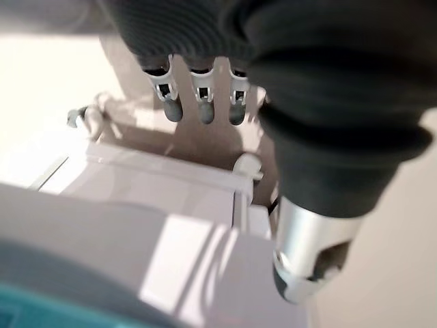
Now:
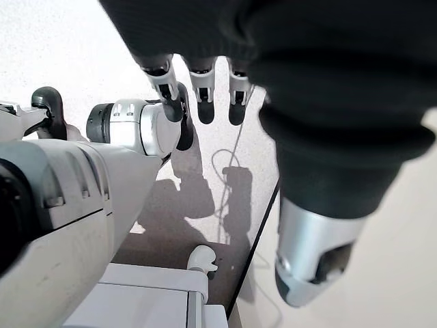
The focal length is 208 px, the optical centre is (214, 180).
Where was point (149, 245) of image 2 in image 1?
[195, 149]
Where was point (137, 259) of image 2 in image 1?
[184, 161]
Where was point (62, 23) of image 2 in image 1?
out of view
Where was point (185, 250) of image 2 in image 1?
[230, 156]
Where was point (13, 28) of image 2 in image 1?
out of view
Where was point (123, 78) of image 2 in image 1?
out of view
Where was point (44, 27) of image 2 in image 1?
out of view
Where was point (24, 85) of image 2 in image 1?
out of view
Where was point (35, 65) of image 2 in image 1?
out of view
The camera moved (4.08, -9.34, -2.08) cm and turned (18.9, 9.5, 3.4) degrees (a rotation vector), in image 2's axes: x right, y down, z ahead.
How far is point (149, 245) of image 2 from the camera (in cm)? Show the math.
In image 1: (195, 149)
Lens distortion: small
With the camera's turn undone = (195, 149) rotated by (-18.9, -9.5, -3.4) degrees = (159, 221)
Parallax in y = 221 - 245 = -24 px
Pixels from centre = 221 - 180 = 41 px
Depth = (focal length * move down - pixels from centre * move ahead) / parallax = (208 * (-9.34) - 41 * (-2.08)) / (-24) = (-1942.72 - (-85.28)) / (-24) = -1857.44 / (-24) = 77.4 cm
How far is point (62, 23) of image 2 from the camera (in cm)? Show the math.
In image 1: out of view, so can't triangulate
Estimated depth ≈ 56.4 cm
